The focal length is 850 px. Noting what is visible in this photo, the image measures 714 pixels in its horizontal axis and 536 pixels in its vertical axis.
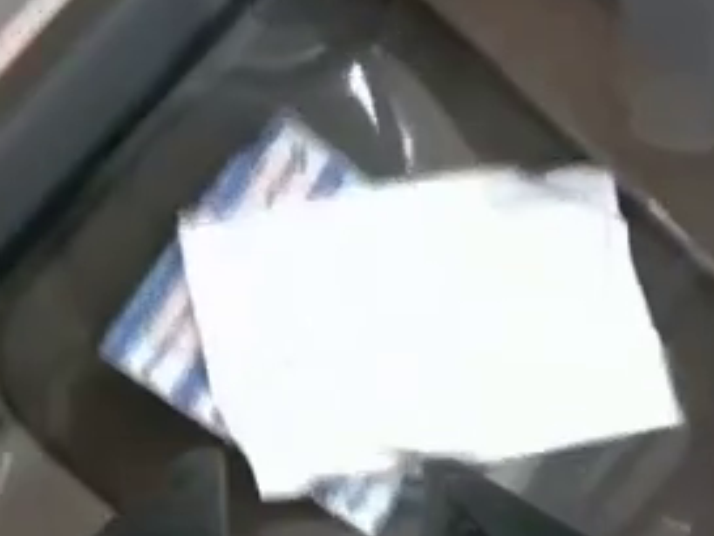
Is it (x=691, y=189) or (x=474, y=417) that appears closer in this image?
(x=474, y=417)

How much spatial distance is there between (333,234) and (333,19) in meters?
0.044

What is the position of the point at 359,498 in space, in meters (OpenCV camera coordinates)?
(0.000, 0.045, 0.163)

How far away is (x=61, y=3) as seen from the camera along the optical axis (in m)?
0.106

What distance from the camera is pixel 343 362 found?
159 mm

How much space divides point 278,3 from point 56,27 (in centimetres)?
7.0

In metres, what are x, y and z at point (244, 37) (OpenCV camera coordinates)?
(-0.023, -0.045, 0.170)

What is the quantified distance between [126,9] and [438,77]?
0.242 feet

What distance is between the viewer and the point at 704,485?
0.187m

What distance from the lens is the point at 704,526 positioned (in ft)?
0.610

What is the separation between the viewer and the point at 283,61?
6.75 inches

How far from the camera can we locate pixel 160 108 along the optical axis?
0.166 meters

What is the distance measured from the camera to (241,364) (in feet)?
0.515

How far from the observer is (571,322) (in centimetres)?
17.1

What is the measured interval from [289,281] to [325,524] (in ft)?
0.167

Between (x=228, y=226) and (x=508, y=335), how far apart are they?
2.27 inches

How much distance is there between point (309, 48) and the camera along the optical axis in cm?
17.3

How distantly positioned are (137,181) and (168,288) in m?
0.023

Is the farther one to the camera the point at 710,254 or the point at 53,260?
the point at 710,254

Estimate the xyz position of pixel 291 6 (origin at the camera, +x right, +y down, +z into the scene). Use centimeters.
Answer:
(-1.4, -5.1, 17.2)
